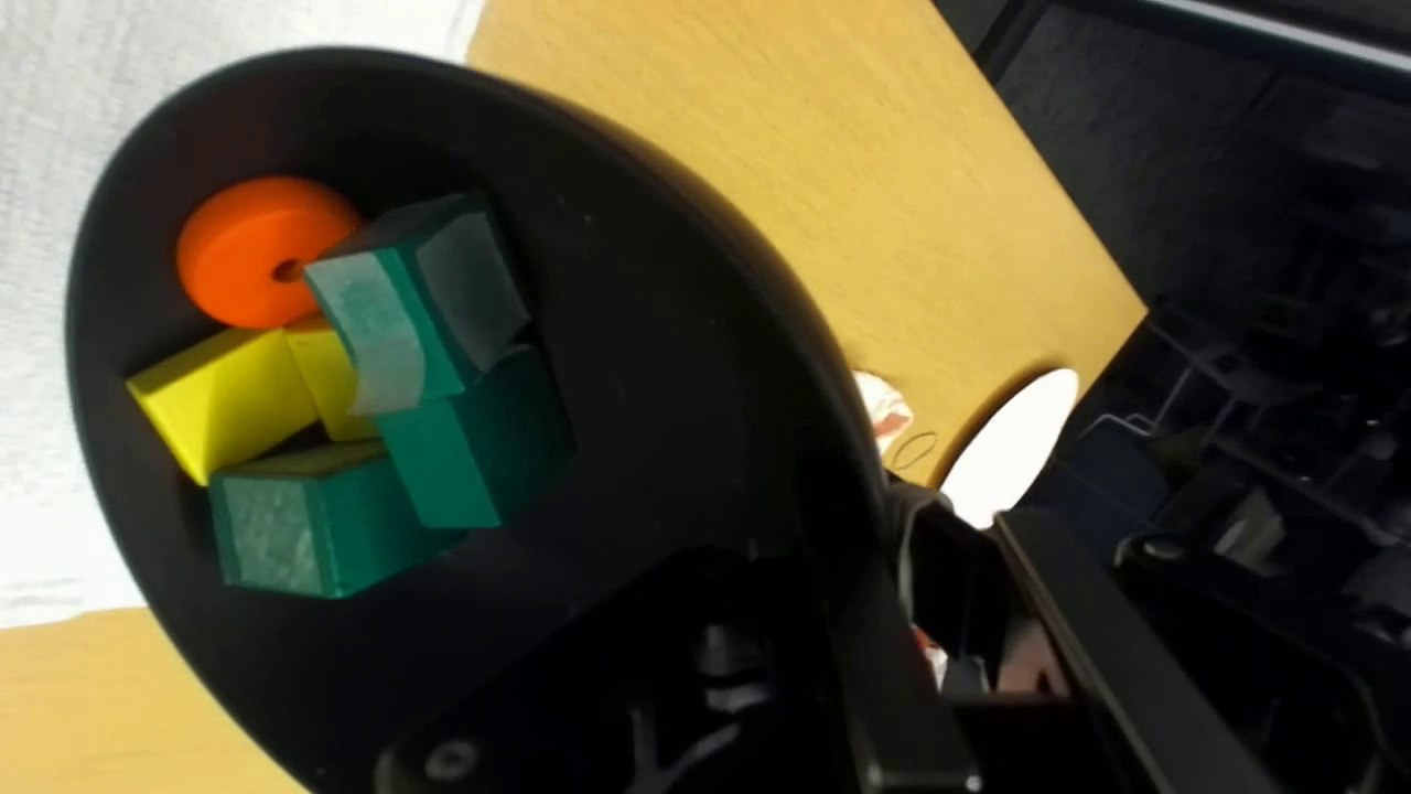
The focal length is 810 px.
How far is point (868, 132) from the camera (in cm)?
45.0
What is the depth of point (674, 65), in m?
0.353
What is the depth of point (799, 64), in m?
0.393
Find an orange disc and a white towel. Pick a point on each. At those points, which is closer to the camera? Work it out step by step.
Orange disc: pixel (245, 236), depth ~ 14.8 cm
White towel: pixel (39, 254), depth ~ 25.4 cm
Depths: 14.8 < 25.4
Answer: orange disc
